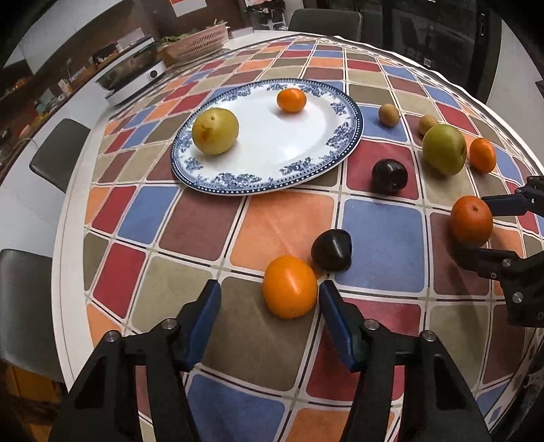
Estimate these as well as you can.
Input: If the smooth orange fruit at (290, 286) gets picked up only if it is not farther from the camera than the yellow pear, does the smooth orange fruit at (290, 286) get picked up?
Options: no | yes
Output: yes
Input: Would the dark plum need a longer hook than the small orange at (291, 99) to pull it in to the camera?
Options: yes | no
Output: no
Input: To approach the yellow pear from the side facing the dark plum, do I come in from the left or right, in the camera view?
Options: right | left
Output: right
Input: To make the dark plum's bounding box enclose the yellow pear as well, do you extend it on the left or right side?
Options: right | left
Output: left
